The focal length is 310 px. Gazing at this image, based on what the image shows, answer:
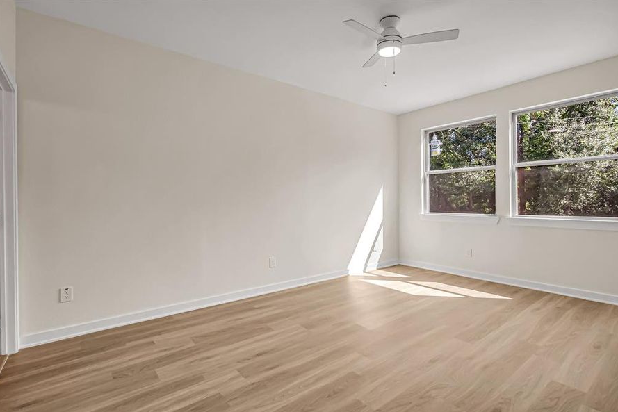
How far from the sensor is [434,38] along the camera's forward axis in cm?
246

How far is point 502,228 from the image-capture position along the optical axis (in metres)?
4.17

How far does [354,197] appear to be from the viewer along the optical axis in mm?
4742

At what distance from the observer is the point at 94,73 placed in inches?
106

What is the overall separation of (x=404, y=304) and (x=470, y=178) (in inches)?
91.3

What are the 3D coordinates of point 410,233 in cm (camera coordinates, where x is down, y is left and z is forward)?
(47, -170, 526)

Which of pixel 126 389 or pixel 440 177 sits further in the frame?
pixel 440 177

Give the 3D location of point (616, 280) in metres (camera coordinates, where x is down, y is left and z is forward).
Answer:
(0.78, -3.23, 3.28)

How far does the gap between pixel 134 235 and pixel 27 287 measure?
81cm

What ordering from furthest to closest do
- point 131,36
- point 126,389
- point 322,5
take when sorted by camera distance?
point 131,36, point 322,5, point 126,389

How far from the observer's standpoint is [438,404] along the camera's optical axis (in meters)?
1.70

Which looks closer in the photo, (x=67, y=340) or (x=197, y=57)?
(x=67, y=340)

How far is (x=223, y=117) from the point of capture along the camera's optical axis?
3407 mm

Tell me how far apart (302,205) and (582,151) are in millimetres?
3297

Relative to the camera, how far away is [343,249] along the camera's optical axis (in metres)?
4.58

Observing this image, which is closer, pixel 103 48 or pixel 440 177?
pixel 103 48

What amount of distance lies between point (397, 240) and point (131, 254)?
4042 millimetres

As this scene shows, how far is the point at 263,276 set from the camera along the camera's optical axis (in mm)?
3732

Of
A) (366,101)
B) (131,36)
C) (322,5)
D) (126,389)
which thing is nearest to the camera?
(126,389)

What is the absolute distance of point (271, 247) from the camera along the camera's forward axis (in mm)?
3794

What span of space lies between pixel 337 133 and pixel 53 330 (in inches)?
148

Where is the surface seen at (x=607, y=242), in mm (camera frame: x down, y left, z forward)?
(385, -3178, 3338)

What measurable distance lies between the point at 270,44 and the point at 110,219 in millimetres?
2144
